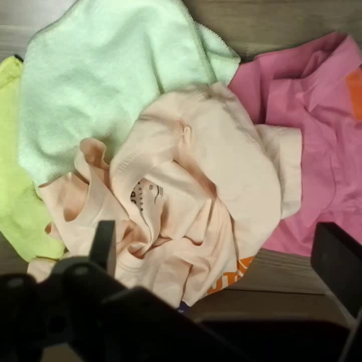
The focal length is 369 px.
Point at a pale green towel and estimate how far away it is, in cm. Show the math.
Pixel: (109, 90)
Endpoints: (17, 125), (192, 17)
Span in pixels = sqrt((192 - 17)**2 + (125 - 17)**2) = 206 px
Actual span ~ 18.8 cm
Depth = focal length * actual span / span in pixels = 369 * 18.8 / 206 = 33.7 cm
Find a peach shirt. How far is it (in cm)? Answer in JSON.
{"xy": [184, 206], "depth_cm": 35.8}
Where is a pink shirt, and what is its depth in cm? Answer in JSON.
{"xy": [350, 160], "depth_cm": 36.6}
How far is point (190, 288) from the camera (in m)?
0.40
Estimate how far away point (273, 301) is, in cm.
45.0
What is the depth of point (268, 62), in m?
0.35
